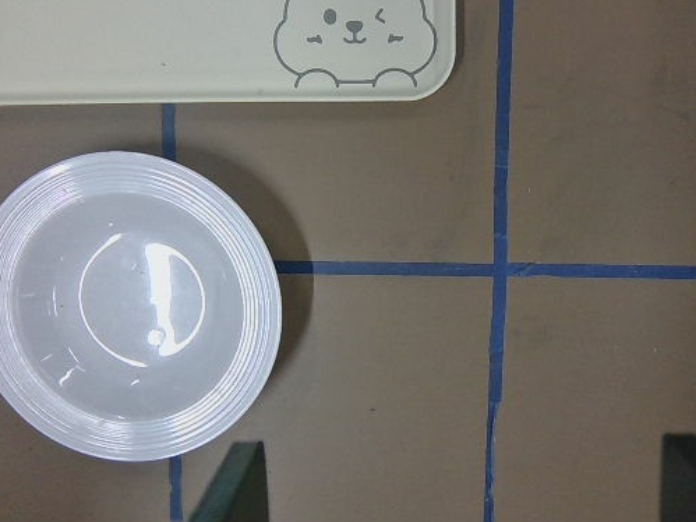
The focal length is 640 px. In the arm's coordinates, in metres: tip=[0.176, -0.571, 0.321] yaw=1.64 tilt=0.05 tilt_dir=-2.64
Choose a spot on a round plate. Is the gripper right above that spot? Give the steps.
Round plate: pixel (124, 300)
Spot straight below the gripper: (439, 275)
Error right in the image ≈ -0.236 m
Error up in the image ≈ -0.016 m
Image right, in the arm's axes = (cos(yaw), sin(yaw)) = (cos(1.64), sin(1.64)) = (-0.069, 0.998)
Image up, in the arm's axes = (-sin(yaw), cos(yaw)) = (-0.998, -0.069)
Move = error right · image right + error up · image up = -0.236 · (-0.069, 0.998) + (-0.016) · (-0.998, -0.069) = (0.032, -0.234) m
Goal = tip + move = (0.176, -0.571) + (0.032, -0.234) = (0.208, -0.805) m
Length of the move = √(0.032² + (-0.234)²) = 0.236 m
Lined up (within 0.02 m)? 0.236 ≥ 0.02, so no
